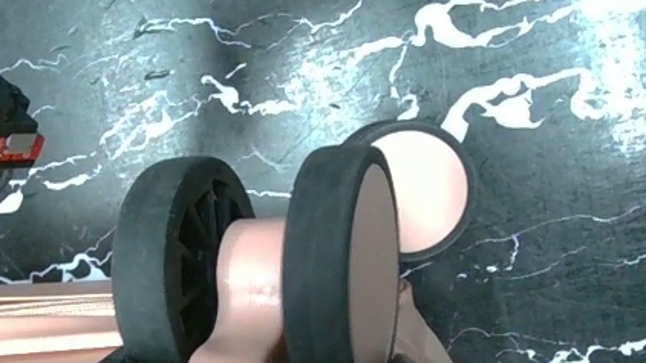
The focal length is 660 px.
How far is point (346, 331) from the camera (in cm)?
12.5
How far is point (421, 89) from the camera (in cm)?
29.0
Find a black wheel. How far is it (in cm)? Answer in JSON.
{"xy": [185, 198], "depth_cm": 14.1}
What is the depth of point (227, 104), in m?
0.314
